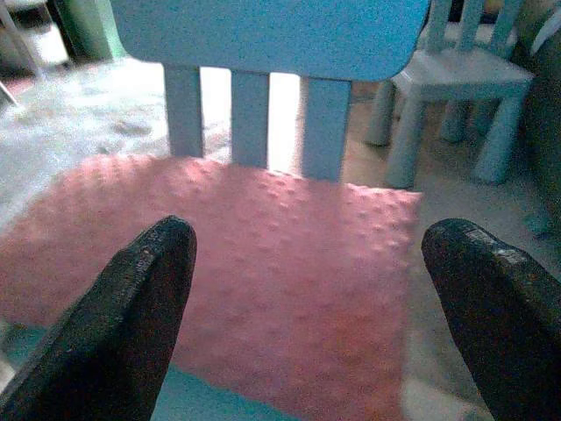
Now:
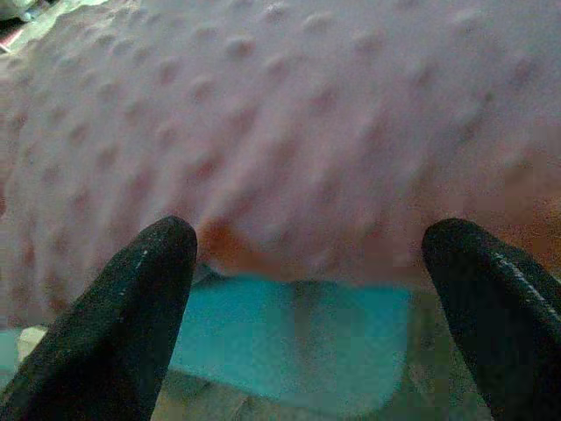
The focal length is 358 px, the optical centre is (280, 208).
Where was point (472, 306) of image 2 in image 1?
on the gripper
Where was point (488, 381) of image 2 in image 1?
on the gripper
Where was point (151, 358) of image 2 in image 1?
on the gripper
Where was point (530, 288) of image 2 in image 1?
on the gripper
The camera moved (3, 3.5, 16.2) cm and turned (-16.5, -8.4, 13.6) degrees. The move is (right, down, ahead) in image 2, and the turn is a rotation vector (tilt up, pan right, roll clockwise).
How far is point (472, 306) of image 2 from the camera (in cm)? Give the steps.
Match in image 1: it moves with the camera, so can't triangulate
Estimated depth ≈ 7.9 cm
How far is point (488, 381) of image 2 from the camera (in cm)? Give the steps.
Match in image 1: it moves with the camera, so can't triangulate
Estimated depth ≈ 7.4 cm
